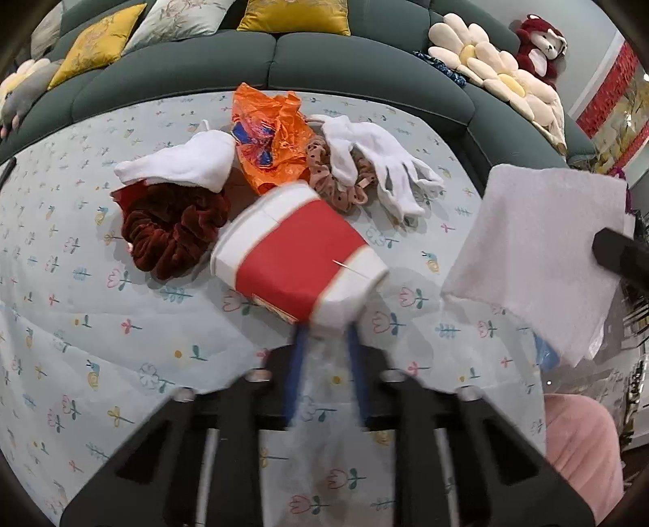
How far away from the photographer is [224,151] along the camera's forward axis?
0.14m

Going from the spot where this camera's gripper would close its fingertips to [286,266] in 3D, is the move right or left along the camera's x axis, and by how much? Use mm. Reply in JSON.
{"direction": "left", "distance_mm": 19}

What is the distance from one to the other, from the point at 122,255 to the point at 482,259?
24.5cm

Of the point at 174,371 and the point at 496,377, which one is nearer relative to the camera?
the point at 174,371

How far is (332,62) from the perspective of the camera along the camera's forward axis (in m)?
0.53

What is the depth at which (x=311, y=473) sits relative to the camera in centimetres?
10.6

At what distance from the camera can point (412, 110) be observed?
0.64 m

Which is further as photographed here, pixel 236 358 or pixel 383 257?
pixel 383 257

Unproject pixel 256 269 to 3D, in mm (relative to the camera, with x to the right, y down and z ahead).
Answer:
(-34, 3, 122)

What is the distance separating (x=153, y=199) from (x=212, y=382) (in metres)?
0.13

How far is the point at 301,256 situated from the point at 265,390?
2.75 inches

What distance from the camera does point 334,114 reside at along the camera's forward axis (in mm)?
270

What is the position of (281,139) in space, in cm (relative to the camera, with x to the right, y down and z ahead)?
(-4.0, -11.1, 20.3)

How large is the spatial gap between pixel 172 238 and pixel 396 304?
0.16m

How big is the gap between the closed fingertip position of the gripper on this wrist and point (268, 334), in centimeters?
3.7

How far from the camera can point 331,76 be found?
0.54 meters

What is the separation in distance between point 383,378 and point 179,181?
5.80 inches

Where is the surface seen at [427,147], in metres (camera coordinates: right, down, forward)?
(0.131, -0.149, 0.277)

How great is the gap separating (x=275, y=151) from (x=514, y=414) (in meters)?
0.31

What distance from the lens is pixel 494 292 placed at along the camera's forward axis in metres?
0.12

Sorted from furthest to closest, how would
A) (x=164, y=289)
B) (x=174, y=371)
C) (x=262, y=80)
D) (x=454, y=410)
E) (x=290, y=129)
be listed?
(x=262, y=80), (x=290, y=129), (x=164, y=289), (x=174, y=371), (x=454, y=410)

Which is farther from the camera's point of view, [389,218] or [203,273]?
[389,218]

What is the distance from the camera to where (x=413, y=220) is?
0.21m

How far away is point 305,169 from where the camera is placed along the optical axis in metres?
0.18

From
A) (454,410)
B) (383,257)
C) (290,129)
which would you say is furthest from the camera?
(290,129)

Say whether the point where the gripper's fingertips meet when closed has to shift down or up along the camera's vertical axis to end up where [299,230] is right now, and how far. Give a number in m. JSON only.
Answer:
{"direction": "up", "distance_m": 0.052}

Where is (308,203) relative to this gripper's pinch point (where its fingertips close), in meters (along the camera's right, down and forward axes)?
(-0.010, -0.069, 0.009)
